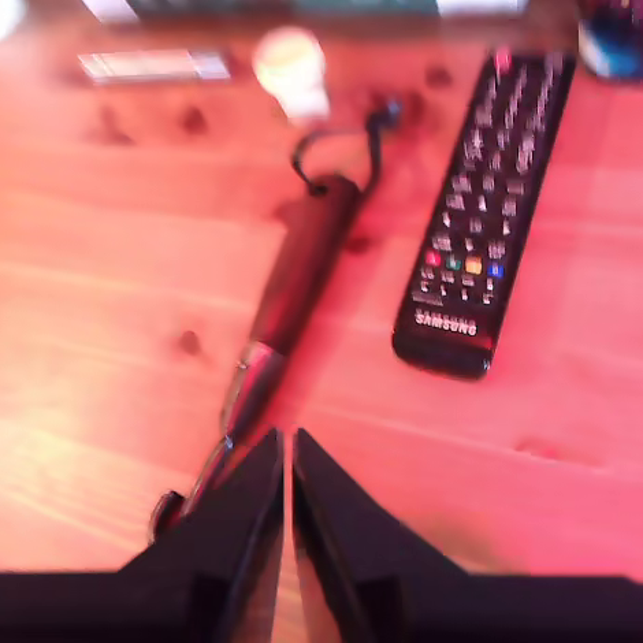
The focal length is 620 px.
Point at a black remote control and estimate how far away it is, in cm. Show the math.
Pixel: (449, 322)
Opposite edges: (440, 195), (530, 220)
Apparent size = √((530 − 440)² + (220 − 195)²) = 93 px
True size ≈ 4.3 cm
Distance from the camera = focal length × true size / apparent size = 620 × 4.3 / 93 = 28.7 cm
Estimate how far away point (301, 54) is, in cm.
34.5
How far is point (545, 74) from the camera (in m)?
0.310
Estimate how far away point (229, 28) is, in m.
0.435
